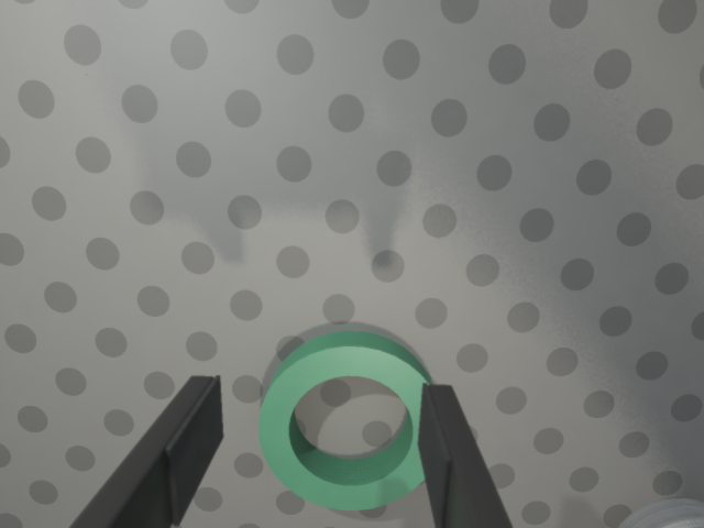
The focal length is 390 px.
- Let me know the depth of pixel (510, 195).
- 9.1 in or so.
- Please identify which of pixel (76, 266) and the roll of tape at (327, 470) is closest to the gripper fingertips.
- Pretty sure it's the roll of tape at (327, 470).
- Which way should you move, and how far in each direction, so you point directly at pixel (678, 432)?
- 9.0 in to the right and 3.7 in down, roughly.
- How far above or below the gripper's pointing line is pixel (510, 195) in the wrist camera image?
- 2.5 in up in the wrist view.
